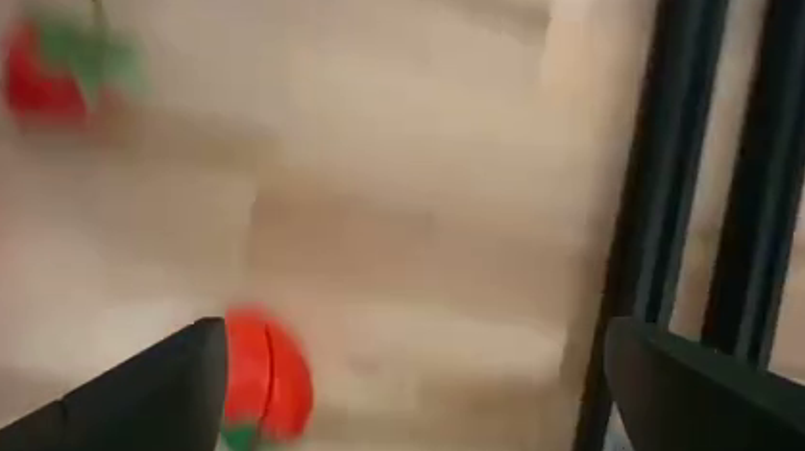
tool tip to the big red strawberry toy near (73,64): 147 mm
